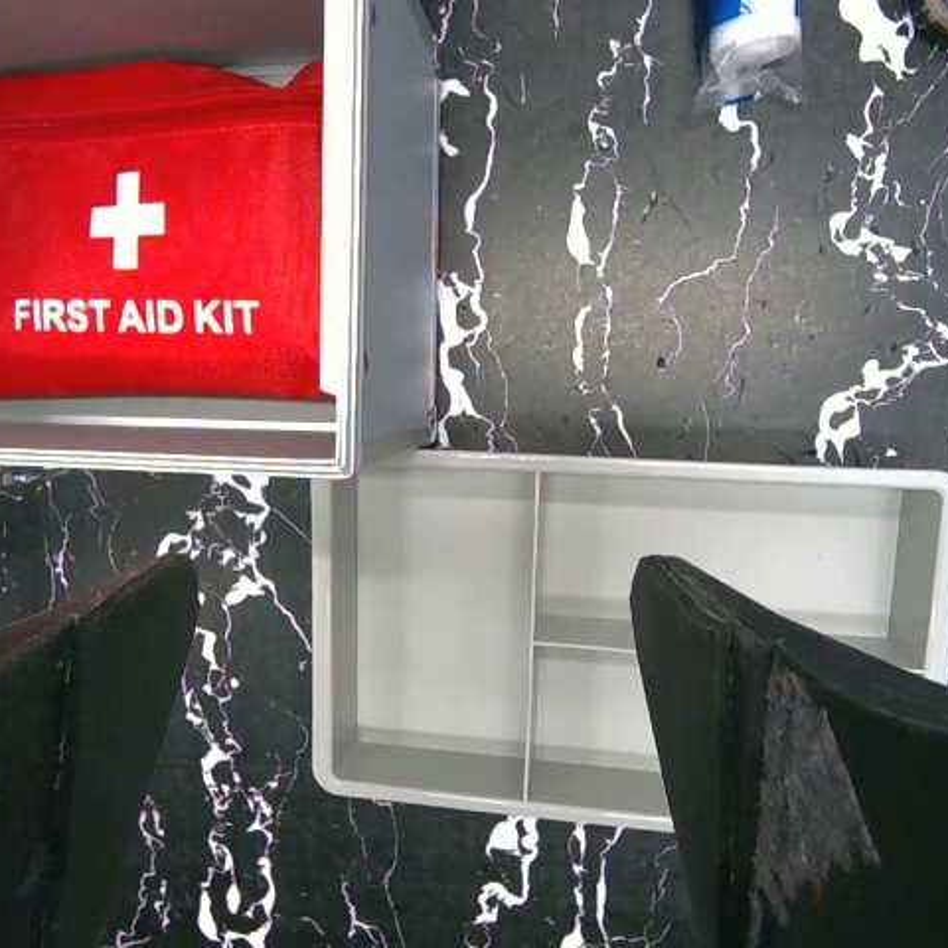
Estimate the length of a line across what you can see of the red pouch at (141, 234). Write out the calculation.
Real size ≈ 12.9 cm
Opposite edges: (141, 64), (141, 394)
Size in pixels = 394 - 64 = 330 px
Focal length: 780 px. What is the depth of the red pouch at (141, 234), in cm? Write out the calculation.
Distance = focal length · real size / size in pixels = 780 · 12.9 / 330 = 30.5 cm
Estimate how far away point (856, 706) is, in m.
0.073
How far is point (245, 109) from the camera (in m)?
0.282
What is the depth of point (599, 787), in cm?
31.8
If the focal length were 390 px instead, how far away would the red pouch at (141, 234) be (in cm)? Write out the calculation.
Distance = focal length · real size / size in pixels = 390 · 12.9 / 330 = 15.2 cm
